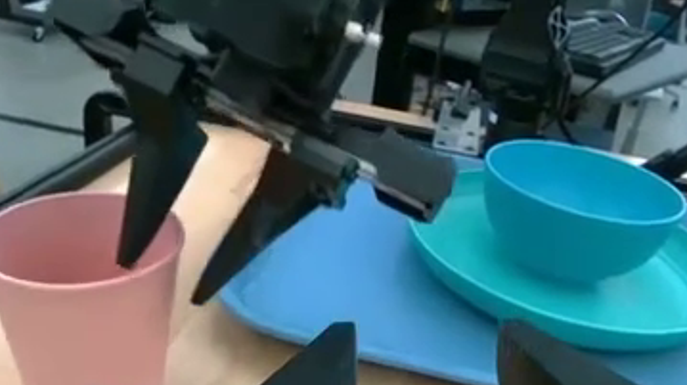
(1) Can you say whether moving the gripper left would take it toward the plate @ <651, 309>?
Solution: no
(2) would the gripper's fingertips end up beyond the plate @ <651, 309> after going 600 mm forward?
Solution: yes
